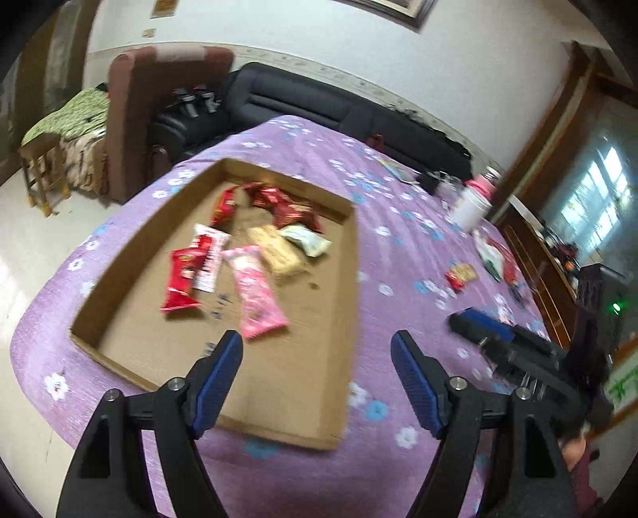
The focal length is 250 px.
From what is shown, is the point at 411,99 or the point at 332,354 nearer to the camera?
the point at 332,354

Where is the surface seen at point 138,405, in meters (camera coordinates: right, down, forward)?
(-0.065, 0.050, 0.060)

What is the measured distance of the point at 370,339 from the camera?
0.803 ft

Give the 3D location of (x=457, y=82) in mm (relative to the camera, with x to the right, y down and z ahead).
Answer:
(1009, -1338, 1169)

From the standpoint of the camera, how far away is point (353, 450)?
0.518 feet

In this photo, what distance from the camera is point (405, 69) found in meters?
1.204

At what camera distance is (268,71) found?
3.982 ft

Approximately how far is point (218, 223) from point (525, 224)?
1600 mm

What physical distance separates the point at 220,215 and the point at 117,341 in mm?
166

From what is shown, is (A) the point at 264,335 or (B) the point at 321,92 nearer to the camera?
(A) the point at 264,335

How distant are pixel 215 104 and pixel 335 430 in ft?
5.371

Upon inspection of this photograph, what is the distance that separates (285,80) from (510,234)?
5.721ft

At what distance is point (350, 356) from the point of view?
0.181 metres

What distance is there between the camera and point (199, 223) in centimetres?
25.5

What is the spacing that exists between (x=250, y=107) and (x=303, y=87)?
36.0 centimetres

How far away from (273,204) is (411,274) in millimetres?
221

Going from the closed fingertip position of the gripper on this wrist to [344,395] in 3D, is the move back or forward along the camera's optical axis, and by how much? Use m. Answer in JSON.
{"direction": "forward", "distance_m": 0.028}

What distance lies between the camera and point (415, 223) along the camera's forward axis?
1.503 ft

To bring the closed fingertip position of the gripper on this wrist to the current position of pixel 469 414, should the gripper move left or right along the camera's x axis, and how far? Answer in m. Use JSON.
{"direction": "right", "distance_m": 0.047}

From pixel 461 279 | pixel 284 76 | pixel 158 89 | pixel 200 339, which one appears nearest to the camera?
pixel 200 339

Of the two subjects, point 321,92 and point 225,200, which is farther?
point 321,92

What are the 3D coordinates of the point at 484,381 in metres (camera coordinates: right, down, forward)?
(0.236, 0.160, 0.259)

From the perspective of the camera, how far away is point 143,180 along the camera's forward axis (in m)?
1.121

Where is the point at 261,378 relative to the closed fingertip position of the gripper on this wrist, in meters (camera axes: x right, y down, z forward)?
(-0.044, 0.053, 0.045)

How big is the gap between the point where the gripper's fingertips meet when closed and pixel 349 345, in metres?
0.072

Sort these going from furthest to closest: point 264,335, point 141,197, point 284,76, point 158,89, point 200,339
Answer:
point 284,76 → point 158,89 → point 141,197 → point 264,335 → point 200,339

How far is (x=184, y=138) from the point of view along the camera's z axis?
96.6cm
